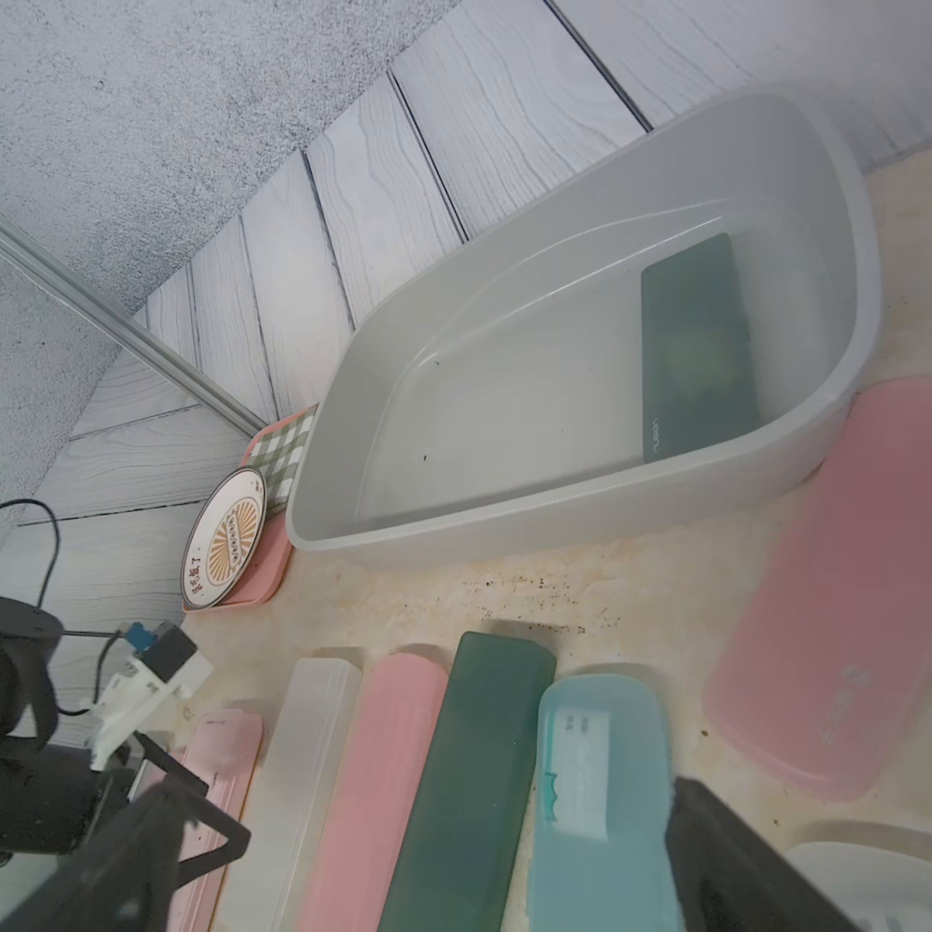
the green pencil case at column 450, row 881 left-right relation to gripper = right
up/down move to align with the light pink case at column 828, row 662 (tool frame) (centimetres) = 10 down
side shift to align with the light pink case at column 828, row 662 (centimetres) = 19 right
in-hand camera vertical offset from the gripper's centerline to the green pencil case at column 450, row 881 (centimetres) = 24 down
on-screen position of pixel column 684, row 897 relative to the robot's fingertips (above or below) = below
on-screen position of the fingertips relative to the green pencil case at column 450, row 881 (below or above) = above
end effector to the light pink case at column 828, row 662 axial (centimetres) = 13
